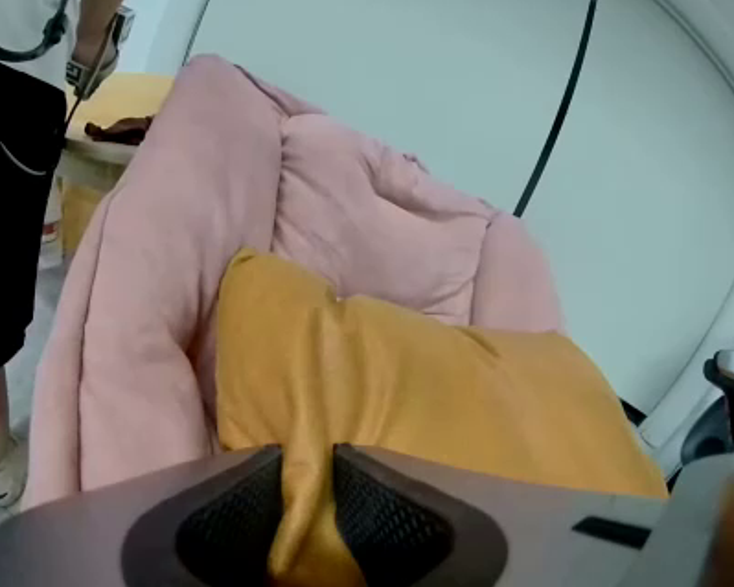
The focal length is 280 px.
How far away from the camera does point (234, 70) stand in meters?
0.237

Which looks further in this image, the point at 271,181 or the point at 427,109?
the point at 427,109

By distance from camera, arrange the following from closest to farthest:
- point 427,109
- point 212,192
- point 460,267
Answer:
point 212,192 < point 460,267 < point 427,109

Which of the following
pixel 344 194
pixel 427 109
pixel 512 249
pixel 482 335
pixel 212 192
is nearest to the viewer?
pixel 212 192

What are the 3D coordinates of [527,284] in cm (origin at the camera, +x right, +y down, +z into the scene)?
(27.8, -1.8, 47.0)

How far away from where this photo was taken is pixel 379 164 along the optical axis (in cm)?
33.9

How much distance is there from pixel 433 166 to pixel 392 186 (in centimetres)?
94.1

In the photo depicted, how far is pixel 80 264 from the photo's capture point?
0.340ft

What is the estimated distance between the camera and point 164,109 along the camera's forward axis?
6.19 inches

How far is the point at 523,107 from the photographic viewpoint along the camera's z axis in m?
1.054

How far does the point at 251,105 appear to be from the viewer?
0.237 metres

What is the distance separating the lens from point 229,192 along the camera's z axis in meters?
0.192

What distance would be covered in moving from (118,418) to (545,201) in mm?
1503

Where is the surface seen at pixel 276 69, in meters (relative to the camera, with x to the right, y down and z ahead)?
(-0.356, -1.034, 1.037)

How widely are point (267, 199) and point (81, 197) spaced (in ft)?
4.967

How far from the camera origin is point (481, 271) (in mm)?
488

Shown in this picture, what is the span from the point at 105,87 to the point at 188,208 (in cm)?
154.8

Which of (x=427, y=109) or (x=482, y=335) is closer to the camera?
(x=482, y=335)

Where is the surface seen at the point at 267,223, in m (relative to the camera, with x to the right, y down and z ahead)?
(-0.094, -0.070, 0.255)

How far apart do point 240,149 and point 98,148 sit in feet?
0.680

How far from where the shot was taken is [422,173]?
0.386m

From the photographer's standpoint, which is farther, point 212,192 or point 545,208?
point 545,208

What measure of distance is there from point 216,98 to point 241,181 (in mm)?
82
